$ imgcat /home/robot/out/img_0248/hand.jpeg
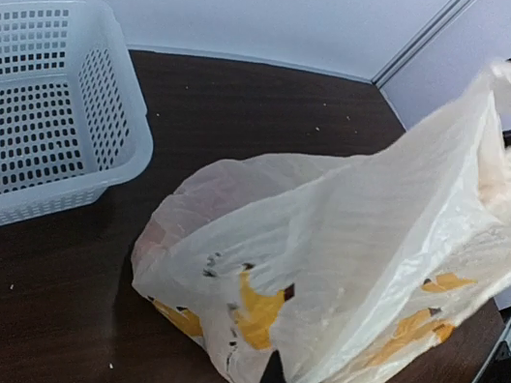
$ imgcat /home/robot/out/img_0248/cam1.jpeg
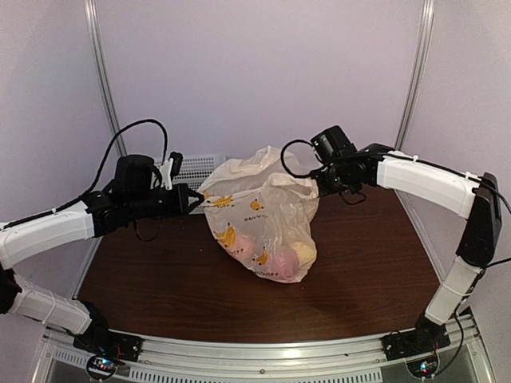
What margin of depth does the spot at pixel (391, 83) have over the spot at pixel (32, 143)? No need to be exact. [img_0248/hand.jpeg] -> ~21 inches
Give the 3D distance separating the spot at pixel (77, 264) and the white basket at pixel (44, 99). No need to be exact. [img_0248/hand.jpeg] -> ~8 inches
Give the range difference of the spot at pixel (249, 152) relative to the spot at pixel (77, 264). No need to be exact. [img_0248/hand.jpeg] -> ~7 inches
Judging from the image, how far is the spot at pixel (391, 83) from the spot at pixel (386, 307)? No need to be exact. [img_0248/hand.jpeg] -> ~35 inches
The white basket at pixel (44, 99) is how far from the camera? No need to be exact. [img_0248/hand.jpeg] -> ~13 inches
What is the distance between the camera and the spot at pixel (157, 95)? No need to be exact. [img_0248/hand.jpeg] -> ~17 inches
